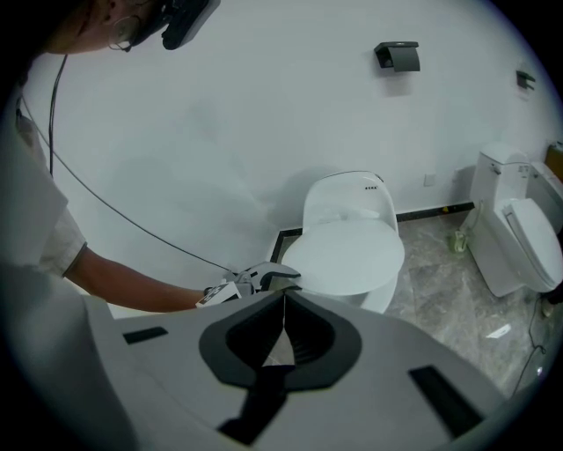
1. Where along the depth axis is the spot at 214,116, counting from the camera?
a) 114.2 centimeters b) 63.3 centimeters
b
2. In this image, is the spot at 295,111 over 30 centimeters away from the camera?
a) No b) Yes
b
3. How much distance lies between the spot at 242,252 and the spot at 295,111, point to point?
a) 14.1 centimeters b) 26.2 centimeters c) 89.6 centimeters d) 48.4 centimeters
c
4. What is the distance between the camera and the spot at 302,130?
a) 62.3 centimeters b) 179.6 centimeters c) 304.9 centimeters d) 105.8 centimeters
a
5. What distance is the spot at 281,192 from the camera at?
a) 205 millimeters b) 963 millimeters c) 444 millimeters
b
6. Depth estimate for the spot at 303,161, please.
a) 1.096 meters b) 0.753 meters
b
